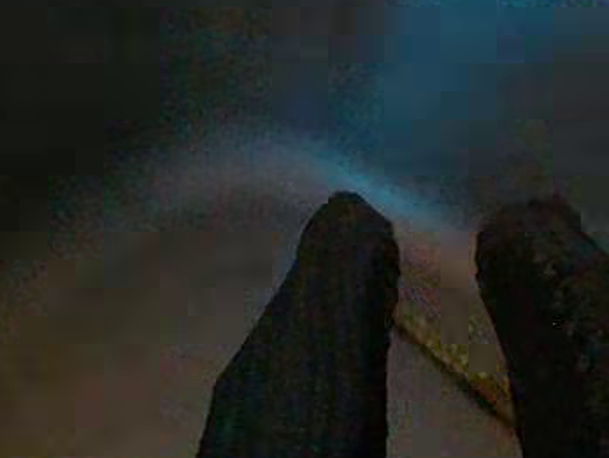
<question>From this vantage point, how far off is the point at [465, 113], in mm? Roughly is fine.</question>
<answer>340</answer>
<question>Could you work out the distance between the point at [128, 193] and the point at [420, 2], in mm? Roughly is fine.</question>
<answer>160</answer>
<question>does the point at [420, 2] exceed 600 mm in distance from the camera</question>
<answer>no</answer>
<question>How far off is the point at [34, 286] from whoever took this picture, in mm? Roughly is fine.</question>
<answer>299</answer>
